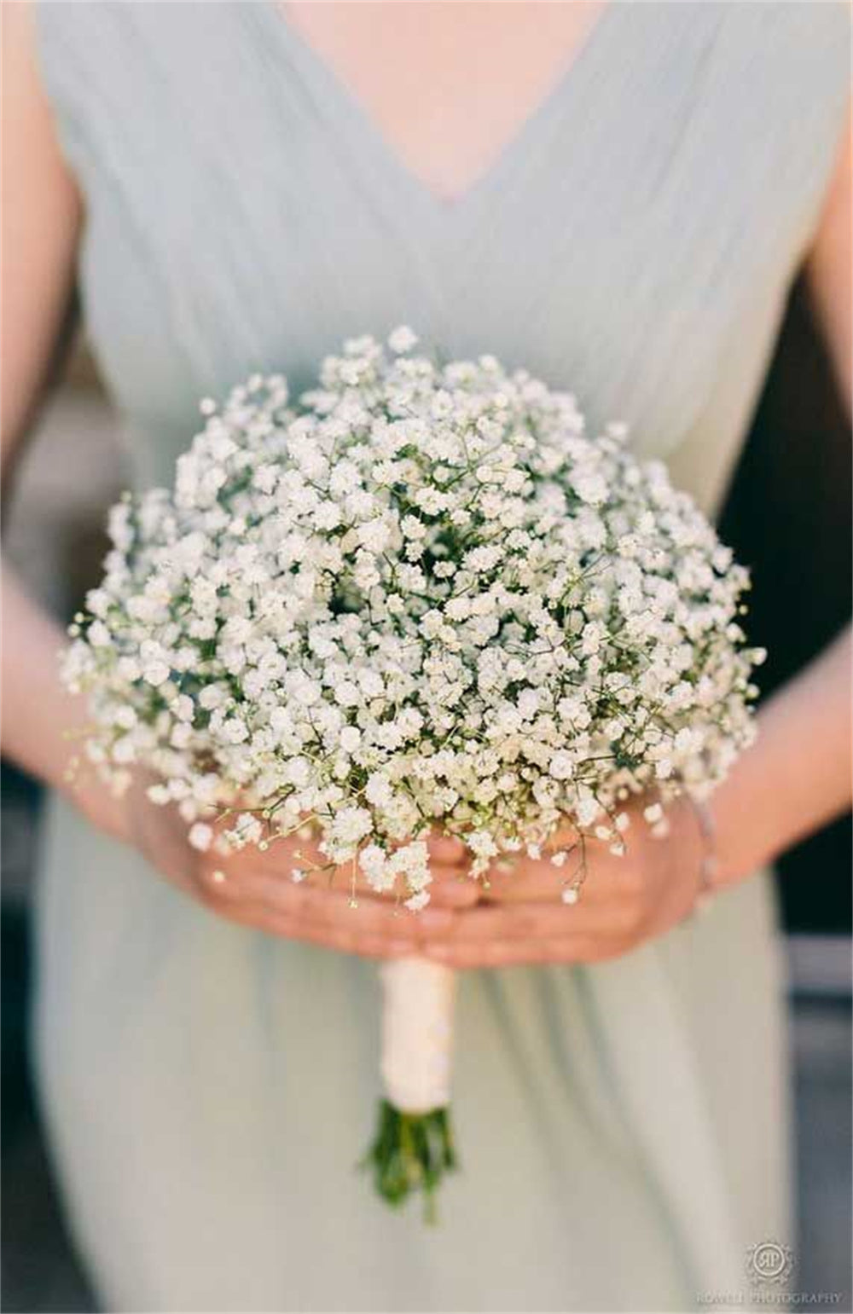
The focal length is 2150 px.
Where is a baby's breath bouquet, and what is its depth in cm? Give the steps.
Position in the image: (413, 651)
Endpoints: (203, 408), (617, 848)
Span in the image = sqrt((617 - 203)**2 + (848 - 408)**2) = 604 px
Real span ~ 23.0 cm
Depth = focal length * real span / span in the image = 2150 * 23.0 / 604 = 81.9 cm
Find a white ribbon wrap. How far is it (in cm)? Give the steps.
Position in the image: (417, 1033)
Endpoints: (417, 958), (418, 1112)
Span in the image = sqrt((418 - 417)**2 + (1112 - 958)**2) = 154 px
Real span ~ 6.7 cm
Depth = focal length * real span / span in the image = 2150 * 6.7 / 154 = 93.5 cm
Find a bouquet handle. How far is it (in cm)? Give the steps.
Position in the image: (414, 1082)
Endpoints: (420, 958), (427, 1218)
Span in the image = sqrt((427 - 420)**2 + (1218 - 958)**2) = 260 px
Real span ~ 11.4 cm
Depth = focal length * real span / span in the image = 2150 * 11.4 / 260 = 94.3 cm
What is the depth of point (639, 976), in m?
1.05
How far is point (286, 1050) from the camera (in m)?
1.07
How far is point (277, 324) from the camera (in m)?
0.96
